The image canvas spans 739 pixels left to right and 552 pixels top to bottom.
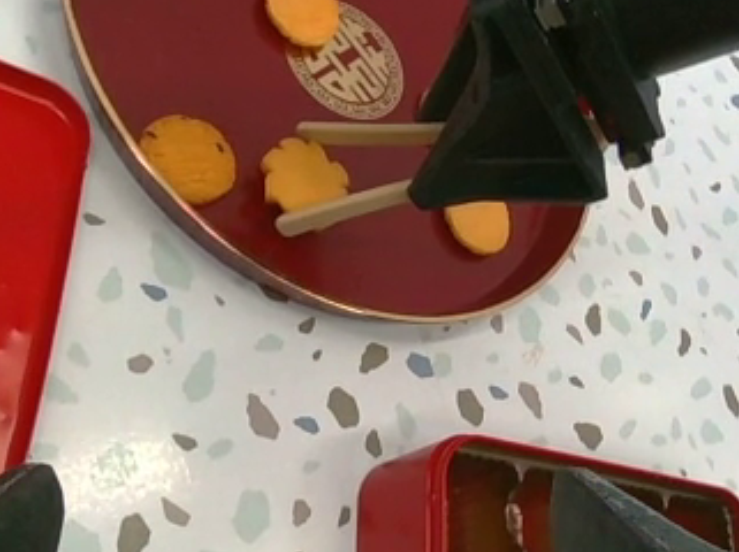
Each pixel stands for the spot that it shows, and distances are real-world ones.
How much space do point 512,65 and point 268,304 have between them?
0.511 feet

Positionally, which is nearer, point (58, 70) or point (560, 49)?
point (560, 49)

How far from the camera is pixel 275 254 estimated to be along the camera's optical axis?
15.70 inches

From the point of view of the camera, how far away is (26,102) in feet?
1.195

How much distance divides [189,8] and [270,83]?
0.166 ft

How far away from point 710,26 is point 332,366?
20.4cm

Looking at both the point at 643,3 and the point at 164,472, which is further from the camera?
the point at 164,472

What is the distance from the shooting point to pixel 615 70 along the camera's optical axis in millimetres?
288

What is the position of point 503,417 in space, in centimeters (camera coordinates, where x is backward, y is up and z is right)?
(-44.0, -7.0, 6.6)

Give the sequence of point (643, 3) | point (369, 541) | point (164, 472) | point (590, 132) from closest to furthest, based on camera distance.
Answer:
point (643, 3), point (590, 132), point (164, 472), point (369, 541)

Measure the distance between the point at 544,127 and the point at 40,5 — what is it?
0.730 ft

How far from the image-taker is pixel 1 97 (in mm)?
359

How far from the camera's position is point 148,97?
0.395 m

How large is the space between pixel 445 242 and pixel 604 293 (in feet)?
0.377

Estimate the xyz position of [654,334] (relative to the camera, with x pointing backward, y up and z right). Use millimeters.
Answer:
(-525, -35, 166)

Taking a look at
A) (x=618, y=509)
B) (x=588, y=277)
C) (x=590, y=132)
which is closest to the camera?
(x=618, y=509)

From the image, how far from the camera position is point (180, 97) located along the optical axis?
1.326 feet

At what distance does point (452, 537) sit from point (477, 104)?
0.166 metres

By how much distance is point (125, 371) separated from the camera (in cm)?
34.6

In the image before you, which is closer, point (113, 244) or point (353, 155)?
point (113, 244)

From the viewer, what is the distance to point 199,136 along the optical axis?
1.291 ft

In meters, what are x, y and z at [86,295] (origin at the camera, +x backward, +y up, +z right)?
(-0.349, -0.008, -0.111)

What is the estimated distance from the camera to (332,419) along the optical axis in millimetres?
388
